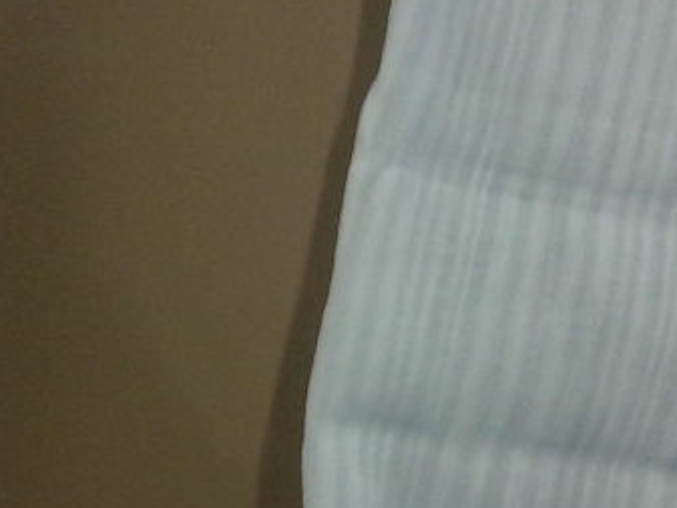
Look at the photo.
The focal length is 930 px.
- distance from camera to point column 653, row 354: 15.7 centimetres.
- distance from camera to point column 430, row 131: 15.9 centimetres.
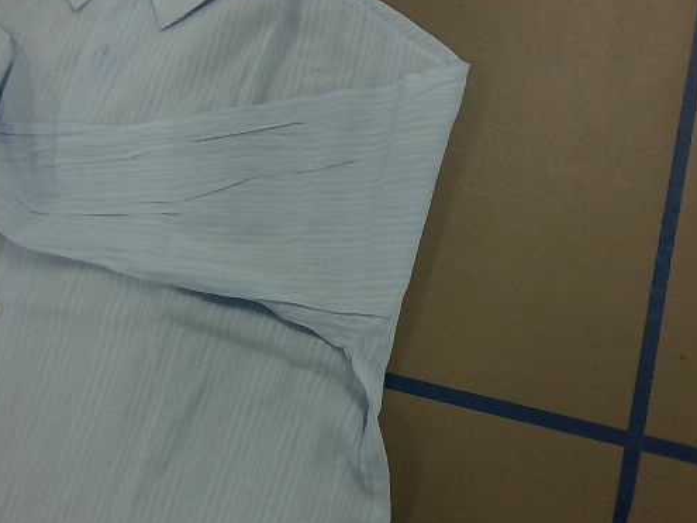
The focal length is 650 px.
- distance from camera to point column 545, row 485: 40.2 centimetres.
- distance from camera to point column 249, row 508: 40.8 centimetres.
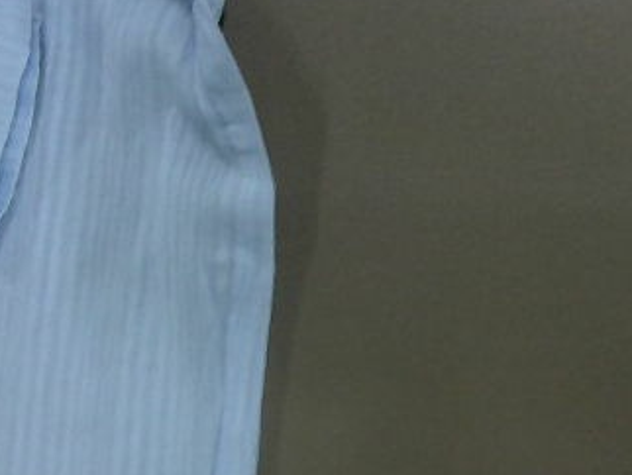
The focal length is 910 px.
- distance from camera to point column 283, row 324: 28.5 centimetres.
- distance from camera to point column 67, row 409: 29.4 centimetres.
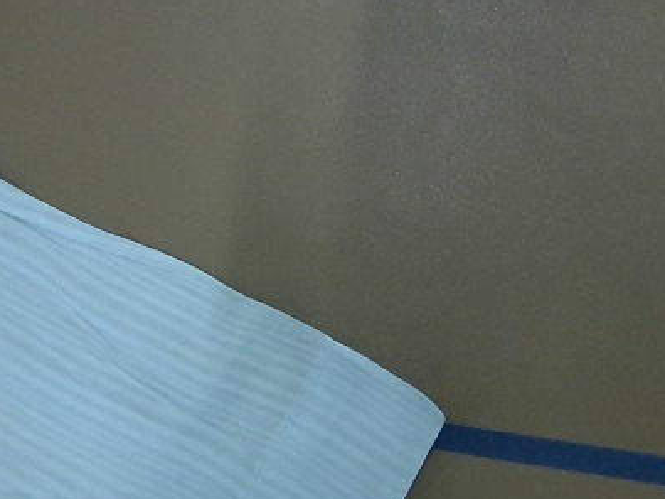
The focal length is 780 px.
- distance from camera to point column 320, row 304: 29.3 centimetres.
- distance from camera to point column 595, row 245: 28.7 centimetres.
